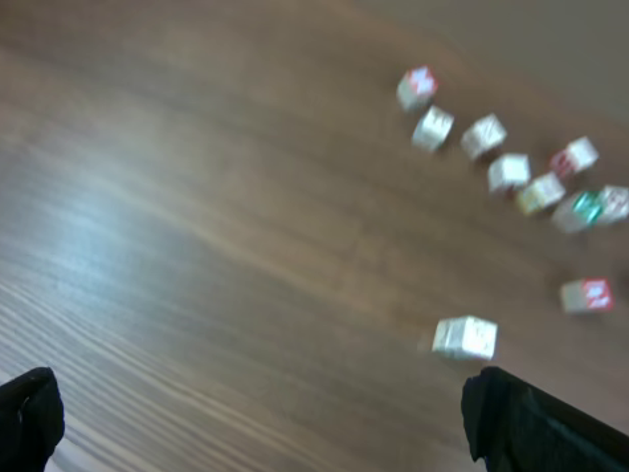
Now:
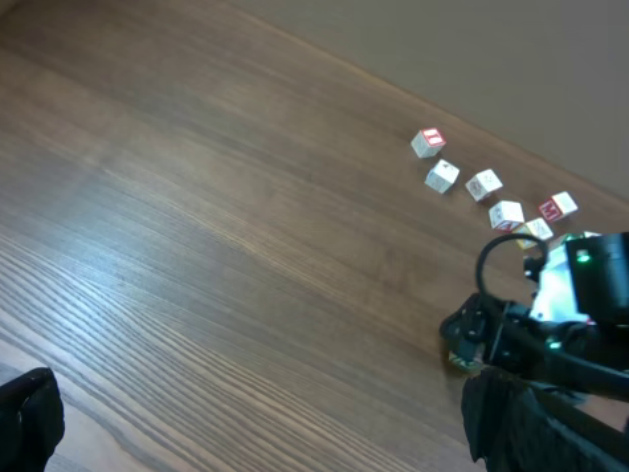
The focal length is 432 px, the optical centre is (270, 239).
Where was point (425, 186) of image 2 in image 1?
[412, 143]
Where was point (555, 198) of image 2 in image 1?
[571, 146]
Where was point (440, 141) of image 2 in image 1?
[431, 83]
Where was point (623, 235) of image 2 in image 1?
moved
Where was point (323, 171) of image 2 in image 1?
[290, 132]
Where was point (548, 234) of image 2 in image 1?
[560, 192]
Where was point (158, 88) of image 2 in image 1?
[90, 41]
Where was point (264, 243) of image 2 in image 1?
[219, 225]
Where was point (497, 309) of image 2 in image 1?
moved
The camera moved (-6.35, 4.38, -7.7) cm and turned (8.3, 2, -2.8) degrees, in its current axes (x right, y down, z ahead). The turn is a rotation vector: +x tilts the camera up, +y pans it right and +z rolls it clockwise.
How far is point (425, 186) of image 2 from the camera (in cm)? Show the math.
In image 1: (412, 143)
Lens distortion: small
Without the rotation = (412, 143) rotated by (-8.3, -2, 2.8) degrees = (396, 214)
Parallax in x = 396 − 425 = -29 px
Pixels from centre = 396 − 270 = 126 px
Depth = (focal length × move right − pixels from centre × move ahead) / parallax = (432 × (-6.35) − 126 × (-7.7)) / (-29) = (-2743.2 − (-970.2)) / (-29) = -1773 / (-29) = 61.1 cm
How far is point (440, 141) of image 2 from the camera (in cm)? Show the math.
In image 1: (431, 83)
Lens distortion: small
Without the rotation = (431, 83) rotated by (-8.3, -2, 2.8) degrees = (414, 159)
Parallax in x = 414 − 440 = -26 px
Pixels from centre = 414 − 270 = 144 px
Depth = (focal length × move right − pixels from centre × move ahead) / parallax = (432 × (-6.35) − 144 × (-7.7)) / (-26) = (-2743.2 − (-1108.8)) / (-26) = -1634.4 / (-26) = 62.9 cm
